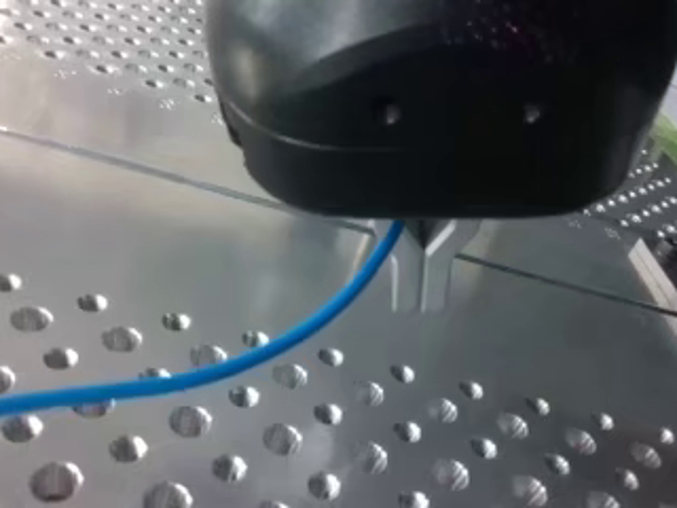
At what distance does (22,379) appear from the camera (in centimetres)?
13.5

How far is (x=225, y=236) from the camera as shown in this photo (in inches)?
7.82

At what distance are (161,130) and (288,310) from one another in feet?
0.335

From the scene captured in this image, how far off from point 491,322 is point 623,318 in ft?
0.200

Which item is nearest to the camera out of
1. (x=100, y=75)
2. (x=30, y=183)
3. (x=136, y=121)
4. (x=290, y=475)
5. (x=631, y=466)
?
(x=290, y=475)

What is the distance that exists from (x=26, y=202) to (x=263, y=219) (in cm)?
6.8

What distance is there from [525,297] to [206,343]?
116 mm

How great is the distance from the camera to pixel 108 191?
0.655ft

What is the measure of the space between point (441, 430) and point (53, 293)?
0.327ft

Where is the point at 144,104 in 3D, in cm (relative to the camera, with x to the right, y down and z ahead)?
(-7.4, -5.7, 25.4)

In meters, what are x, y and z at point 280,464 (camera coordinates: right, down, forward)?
(-0.012, 0.044, 0.135)

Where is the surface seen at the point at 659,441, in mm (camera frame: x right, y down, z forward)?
(91, 53, 178)

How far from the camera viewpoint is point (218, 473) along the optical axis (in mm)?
130

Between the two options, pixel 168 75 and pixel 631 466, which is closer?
pixel 631 466

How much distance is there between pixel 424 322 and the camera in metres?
0.191

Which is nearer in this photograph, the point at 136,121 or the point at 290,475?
the point at 290,475

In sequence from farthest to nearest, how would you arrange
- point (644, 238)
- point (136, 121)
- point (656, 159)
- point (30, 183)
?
point (656, 159), point (644, 238), point (136, 121), point (30, 183)

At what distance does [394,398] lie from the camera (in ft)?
0.528

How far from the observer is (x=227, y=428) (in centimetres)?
13.9

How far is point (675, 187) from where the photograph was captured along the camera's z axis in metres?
0.372

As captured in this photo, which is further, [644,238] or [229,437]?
[644,238]

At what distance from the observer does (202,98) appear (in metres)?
0.275

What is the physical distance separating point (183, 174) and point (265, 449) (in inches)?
4.49
